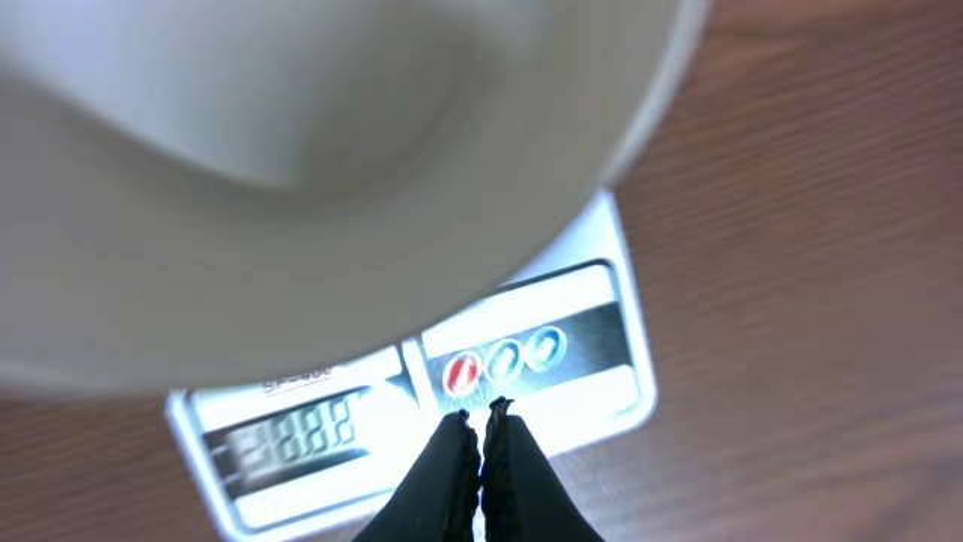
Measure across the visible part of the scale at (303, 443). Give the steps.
True size ~ 15.3 cm
Opposite edges: (206, 500), (636, 302)
Size in the image = sqrt((636 - 206)**2 + (500 - 302)**2) = 473 px
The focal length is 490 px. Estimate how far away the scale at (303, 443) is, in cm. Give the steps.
Depth = focal length * true size / size in the image = 490 * 15.3 / 473 = 15.8 cm
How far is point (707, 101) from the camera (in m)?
0.182
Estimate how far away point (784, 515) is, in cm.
19.1
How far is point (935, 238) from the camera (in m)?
0.193
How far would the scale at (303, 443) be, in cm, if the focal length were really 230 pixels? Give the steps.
Depth = focal length * true size / size in the image = 230 * 15.3 / 473 = 7.4 cm
